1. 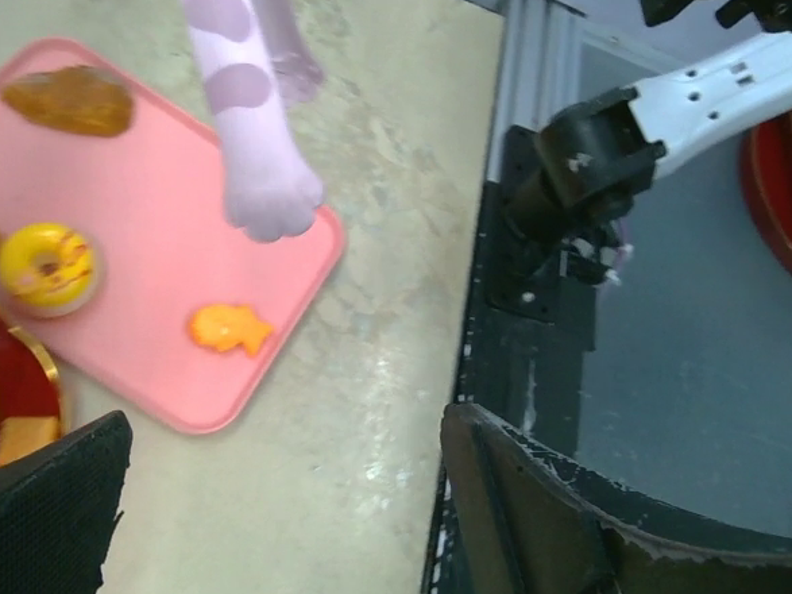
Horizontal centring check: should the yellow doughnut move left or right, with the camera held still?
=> right
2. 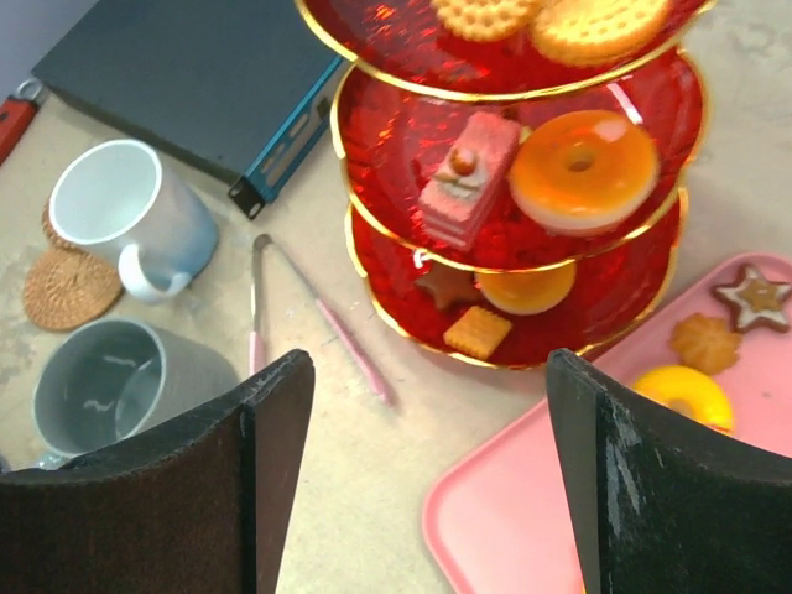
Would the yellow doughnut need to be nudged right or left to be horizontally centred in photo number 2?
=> left
